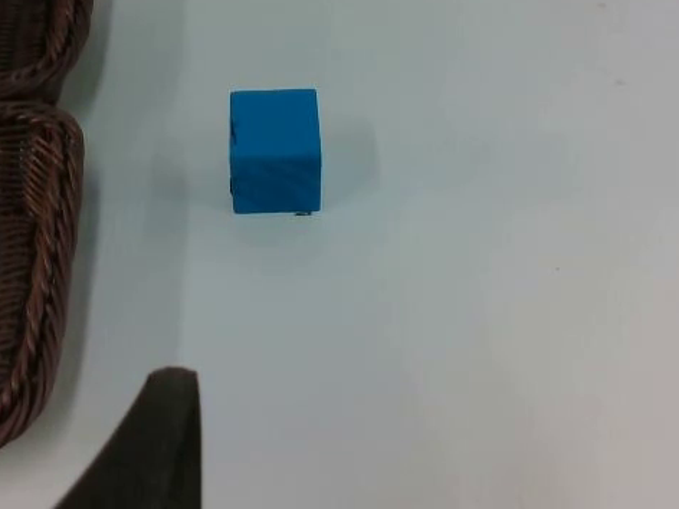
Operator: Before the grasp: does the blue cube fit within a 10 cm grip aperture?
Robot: yep
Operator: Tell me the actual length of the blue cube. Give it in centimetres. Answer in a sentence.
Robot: The longest visible dimension of the blue cube is 6.8 cm.
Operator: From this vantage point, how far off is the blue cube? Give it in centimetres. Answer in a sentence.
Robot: Looking through the camera, the blue cube is about 45.3 cm away.
